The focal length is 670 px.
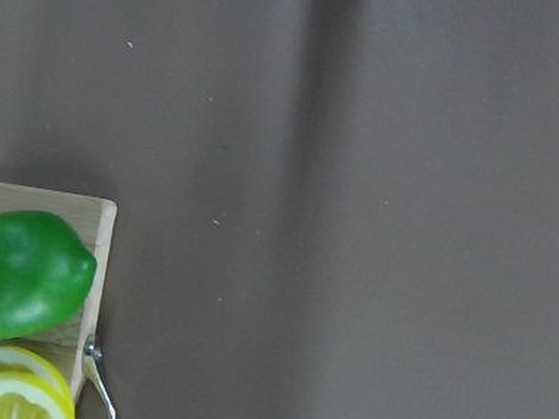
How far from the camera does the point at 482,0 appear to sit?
1.000 feet

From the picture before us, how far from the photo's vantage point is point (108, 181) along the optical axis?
1.031ft

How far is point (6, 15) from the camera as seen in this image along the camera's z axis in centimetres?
32.2

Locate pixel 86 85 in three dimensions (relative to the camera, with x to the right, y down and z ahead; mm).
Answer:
(-89, -58, 317)

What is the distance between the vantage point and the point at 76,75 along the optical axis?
31.8 centimetres

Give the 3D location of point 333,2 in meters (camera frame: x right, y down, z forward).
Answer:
(0.025, -0.096, 0.310)

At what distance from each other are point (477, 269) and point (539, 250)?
0.029m

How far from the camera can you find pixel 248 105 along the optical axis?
0.311 metres

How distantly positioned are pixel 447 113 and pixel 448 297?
83 millimetres

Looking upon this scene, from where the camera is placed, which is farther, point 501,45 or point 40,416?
point 501,45

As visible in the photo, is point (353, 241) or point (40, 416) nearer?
point (40, 416)

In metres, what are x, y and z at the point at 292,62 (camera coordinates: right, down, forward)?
(0.006, -0.068, 0.310)

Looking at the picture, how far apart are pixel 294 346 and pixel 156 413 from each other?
68 mm

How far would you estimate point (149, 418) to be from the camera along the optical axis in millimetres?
307

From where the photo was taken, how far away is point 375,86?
0.307 m

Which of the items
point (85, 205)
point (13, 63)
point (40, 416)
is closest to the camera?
point (40, 416)

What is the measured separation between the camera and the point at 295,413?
0.994 ft

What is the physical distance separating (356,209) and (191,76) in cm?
9.8

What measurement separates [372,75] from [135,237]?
0.433 feet

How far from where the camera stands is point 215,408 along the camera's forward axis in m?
0.306

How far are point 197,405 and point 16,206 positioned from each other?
119 mm

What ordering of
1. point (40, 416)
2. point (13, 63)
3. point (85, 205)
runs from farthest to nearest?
point (13, 63), point (85, 205), point (40, 416)

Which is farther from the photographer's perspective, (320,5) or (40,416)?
(320,5)
